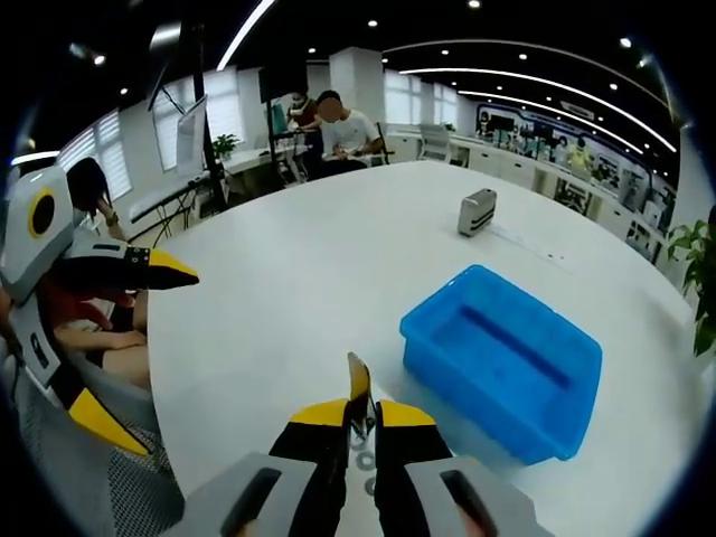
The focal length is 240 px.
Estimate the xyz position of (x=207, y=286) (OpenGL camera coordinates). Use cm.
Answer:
(-22.4, -0.4, -29.3)

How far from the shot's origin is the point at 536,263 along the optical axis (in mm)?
312

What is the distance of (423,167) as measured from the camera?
833mm

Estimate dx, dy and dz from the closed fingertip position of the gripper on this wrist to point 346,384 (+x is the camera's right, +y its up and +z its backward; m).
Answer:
(-0.016, -0.022, -0.060)

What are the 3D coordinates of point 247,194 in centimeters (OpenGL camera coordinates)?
(-119.2, 94.7, -215.5)

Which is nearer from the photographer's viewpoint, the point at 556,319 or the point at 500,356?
the point at 556,319

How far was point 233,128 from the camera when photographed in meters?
2.793

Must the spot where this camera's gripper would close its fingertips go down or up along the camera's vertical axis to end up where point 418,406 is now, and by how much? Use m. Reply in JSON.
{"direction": "down", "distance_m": 0.036}

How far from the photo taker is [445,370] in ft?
0.486

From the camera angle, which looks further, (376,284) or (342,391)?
(376,284)

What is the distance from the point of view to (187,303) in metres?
0.266

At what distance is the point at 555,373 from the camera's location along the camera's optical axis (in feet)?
0.533

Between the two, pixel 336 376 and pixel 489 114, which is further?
pixel 489 114

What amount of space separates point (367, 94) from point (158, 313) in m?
3.786

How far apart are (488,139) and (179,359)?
515.8 centimetres

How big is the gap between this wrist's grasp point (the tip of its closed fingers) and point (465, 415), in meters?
0.093

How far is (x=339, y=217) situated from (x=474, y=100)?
6406 millimetres

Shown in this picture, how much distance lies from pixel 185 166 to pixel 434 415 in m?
0.883

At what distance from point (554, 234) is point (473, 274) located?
0.399m

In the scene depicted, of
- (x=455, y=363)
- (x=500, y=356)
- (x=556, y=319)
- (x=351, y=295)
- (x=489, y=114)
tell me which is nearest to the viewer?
(x=455, y=363)

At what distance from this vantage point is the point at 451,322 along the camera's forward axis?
8.96 inches

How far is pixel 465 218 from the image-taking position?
355 mm

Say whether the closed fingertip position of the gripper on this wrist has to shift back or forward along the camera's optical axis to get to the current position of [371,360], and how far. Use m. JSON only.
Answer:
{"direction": "forward", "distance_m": 0.077}

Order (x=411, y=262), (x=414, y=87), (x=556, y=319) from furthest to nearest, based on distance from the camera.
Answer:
(x=414, y=87), (x=411, y=262), (x=556, y=319)

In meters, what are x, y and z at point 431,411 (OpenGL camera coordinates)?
(0.055, -0.101, -0.162)

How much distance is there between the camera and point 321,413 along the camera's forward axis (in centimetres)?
8.3

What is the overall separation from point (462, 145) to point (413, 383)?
2.692 metres
